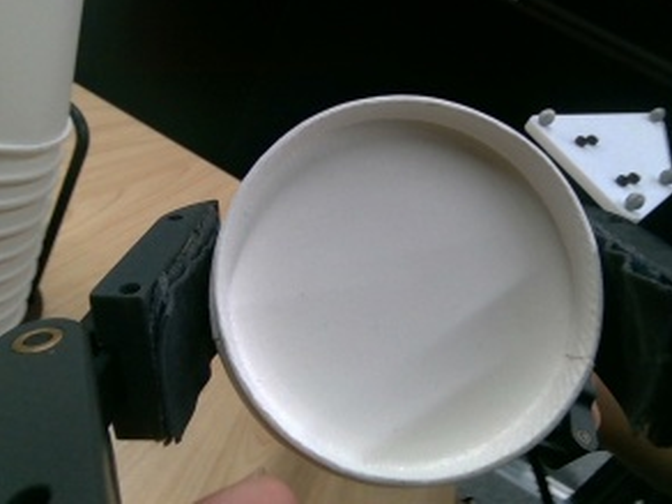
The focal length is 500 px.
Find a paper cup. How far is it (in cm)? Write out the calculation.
Position in the image: (406, 279)
Edges: (212, 289), (599, 289)
Apparent size = 599 - 212 = 387 px
True size ≈ 6.7 cm
Depth = focal length * true size / apparent size = 500 * 6.7 / 387 = 8.7 cm
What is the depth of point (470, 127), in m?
0.094
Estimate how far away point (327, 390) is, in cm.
8.8
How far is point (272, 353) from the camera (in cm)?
8.8
